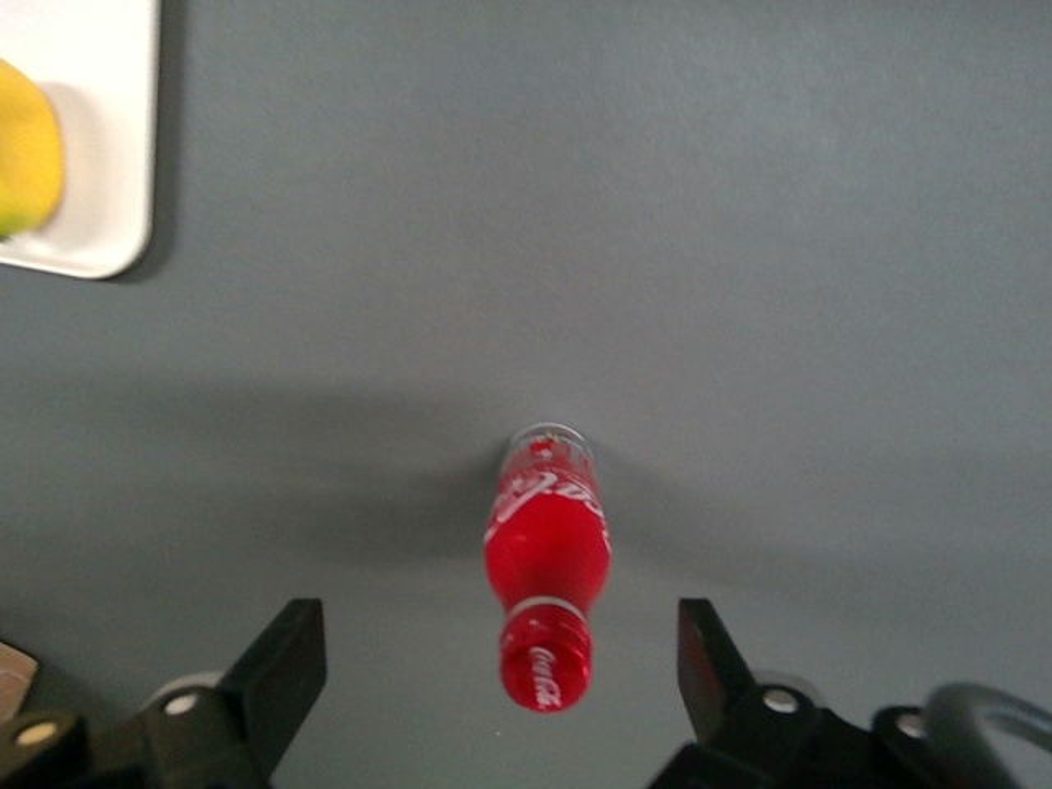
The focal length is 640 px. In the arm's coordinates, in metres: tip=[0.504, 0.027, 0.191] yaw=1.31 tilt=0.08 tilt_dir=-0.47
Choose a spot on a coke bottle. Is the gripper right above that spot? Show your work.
Coke bottle: pixel (546, 582)
Going straight down, the gripper lands at: (523, 416)
Gap right in the image ≈ 0.013 m
Gap up in the image ≈ -0.021 m
Image right, in the arm's axes = (cos(yaw), sin(yaw)) = (cos(1.31), sin(1.31)) = (0.258, 0.966)
Image up, in the arm's axes = (-sin(yaw), cos(yaw)) = (-0.966, 0.258)
Move = gap right * image right + gap up * image up = 0.013 * (0.258, 0.966) + (-0.021) * (-0.966, 0.258) = (0.024, 0.007) m
Target = tip + move = (0.504, 0.027) + (0.024, 0.007) = (0.528, 0.034) m
Length of the move = sqrt(0.024^2 + 0.007^2) = 0.025 m
Lined up (within 0.02 m)? 0.025 >= 0.02, so no
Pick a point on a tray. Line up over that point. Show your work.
Tray: pixel (117, 196)
Going straight down, the gripper lands at: (523, 416)
Gap right in the image ≈ -0.210 m
Gap up in the image ≈ 0.124 m
Image right, in the arm's axes = (cos(yaw), sin(yaw)) = (cos(1.31), sin(1.31)) = (0.258, 0.966)
Image up, in the arm's axes = (-sin(yaw), cos(yaw)) = (-0.966, 0.258)
Move = gap right * image right + gap up * image up = -0.210 * (0.258, 0.966) + 0.124 * (-0.966, 0.258) = (-0.174, -0.171) m
Target = tip + move = (0.504, 0.027) + (-0.174, -0.171) = (0.330, -0.144) m
Length of the move = sqrt((-0.174)^2 + (-0.171)^2) = 0.244 m
Lined up before moving (within 0.02 m)? 0.244 >= 0.02, so no
